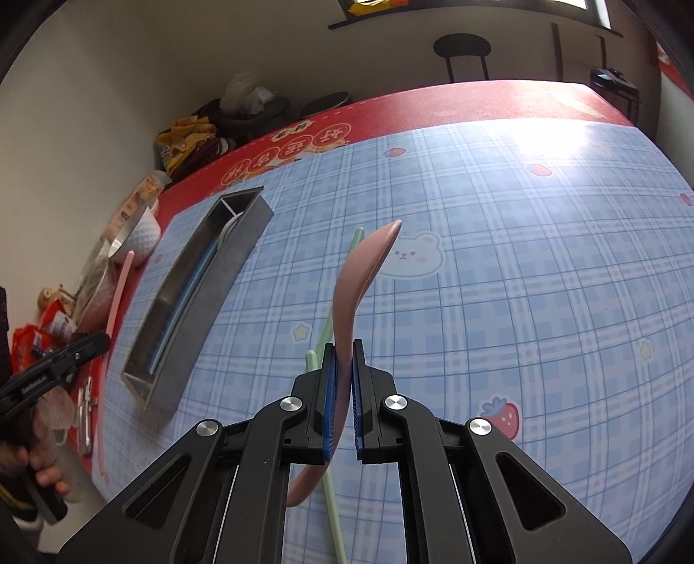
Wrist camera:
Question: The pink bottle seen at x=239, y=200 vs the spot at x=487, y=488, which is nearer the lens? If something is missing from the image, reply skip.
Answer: skip

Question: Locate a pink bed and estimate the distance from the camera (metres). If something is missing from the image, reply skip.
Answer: skip

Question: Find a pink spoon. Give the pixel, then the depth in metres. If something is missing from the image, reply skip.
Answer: x=362, y=264, 0.107 m

